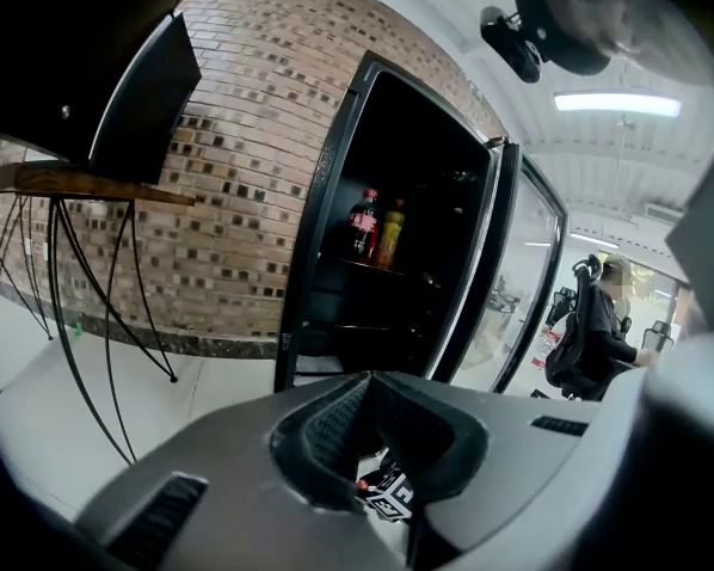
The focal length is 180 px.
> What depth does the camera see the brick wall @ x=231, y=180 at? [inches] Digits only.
23.8
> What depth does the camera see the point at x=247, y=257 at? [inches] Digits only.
28.9
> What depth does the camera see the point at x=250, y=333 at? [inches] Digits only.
33.0
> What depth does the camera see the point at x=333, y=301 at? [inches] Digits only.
24.7
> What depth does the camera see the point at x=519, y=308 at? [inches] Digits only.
17.3
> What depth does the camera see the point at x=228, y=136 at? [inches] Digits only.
21.0
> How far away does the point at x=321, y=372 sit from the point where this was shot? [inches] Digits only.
22.9
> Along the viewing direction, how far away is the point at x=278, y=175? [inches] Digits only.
26.7
